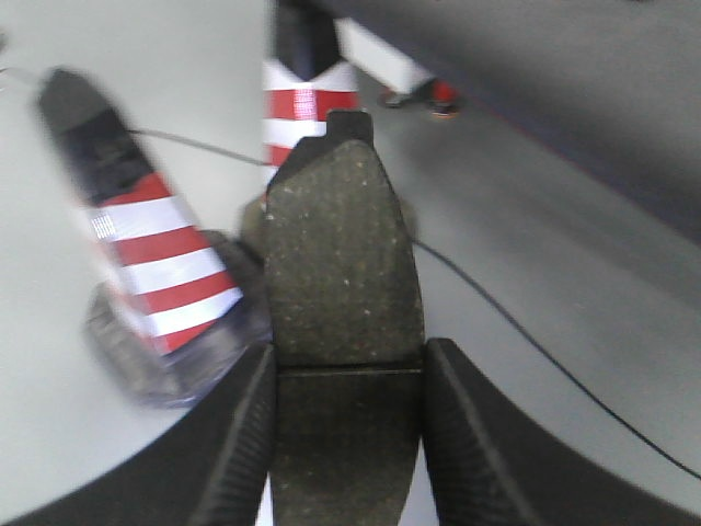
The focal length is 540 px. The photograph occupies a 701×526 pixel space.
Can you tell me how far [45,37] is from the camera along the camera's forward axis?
1835 mm

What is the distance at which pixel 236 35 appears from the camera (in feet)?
6.109

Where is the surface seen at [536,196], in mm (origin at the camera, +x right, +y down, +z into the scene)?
(494, -129, 1447)

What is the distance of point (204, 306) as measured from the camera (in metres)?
1.078

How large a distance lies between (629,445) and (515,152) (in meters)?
0.797

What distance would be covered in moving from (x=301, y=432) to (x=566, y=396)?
1.169m

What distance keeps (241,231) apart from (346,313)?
1.256 m

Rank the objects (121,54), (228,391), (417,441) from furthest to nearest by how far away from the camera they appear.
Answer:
(121,54)
(417,441)
(228,391)

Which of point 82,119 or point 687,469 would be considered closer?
point 82,119

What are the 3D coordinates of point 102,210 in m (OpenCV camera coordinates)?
(-0.362, -0.050, 0.801)

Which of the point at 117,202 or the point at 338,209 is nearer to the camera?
the point at 338,209

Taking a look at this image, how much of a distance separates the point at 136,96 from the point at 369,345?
1.750 m

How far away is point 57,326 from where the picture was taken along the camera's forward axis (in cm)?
122.3

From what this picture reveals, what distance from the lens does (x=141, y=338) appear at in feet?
3.574

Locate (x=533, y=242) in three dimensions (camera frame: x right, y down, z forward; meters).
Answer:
(0.462, -0.006, 1.368)

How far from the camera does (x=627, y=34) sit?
509mm

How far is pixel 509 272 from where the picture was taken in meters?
1.325

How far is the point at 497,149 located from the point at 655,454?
845 mm

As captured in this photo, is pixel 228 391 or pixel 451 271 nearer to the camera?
pixel 228 391

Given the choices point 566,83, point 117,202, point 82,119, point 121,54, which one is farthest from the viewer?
point 121,54

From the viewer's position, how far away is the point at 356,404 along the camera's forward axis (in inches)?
4.70

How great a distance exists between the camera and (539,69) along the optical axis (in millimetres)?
493

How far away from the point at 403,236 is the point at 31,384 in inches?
49.76
